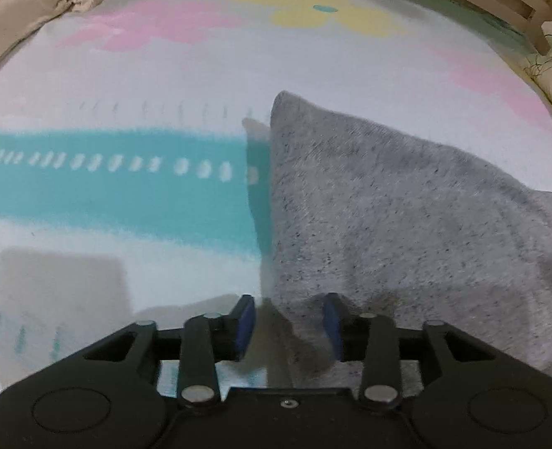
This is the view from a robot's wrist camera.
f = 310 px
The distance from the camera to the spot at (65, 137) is 227 mm.
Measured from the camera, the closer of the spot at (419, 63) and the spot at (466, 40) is the spot at (419, 63).
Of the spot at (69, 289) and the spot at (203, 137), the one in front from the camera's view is the spot at (69, 289).
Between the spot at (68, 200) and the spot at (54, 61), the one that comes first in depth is the spot at (68, 200).
